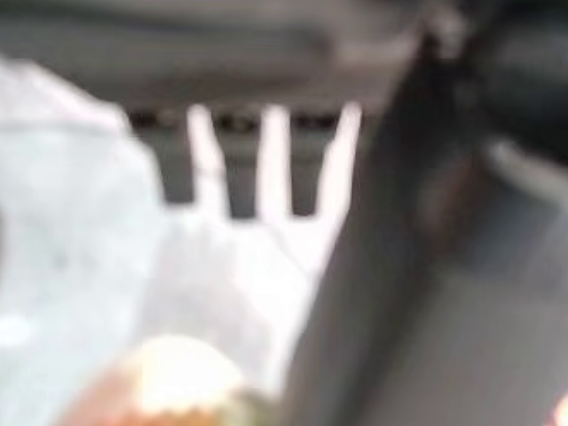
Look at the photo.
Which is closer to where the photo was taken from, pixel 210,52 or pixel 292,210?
pixel 210,52
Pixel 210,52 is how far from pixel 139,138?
2.8 in
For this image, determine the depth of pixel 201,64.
2.6 in
